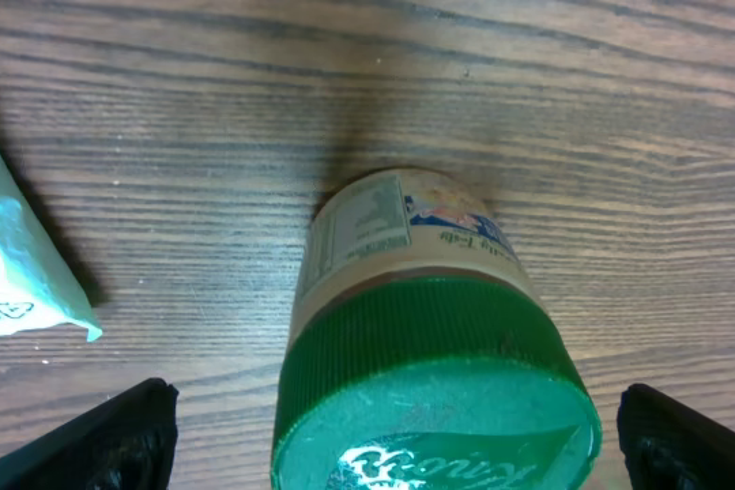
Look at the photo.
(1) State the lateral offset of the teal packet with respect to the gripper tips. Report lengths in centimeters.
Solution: left 11.1
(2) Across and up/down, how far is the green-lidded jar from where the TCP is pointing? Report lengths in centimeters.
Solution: right 0.5, up 1.5
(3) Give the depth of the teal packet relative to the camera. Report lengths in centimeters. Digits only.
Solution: 12.8
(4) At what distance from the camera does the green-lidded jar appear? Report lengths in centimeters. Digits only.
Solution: 7.5
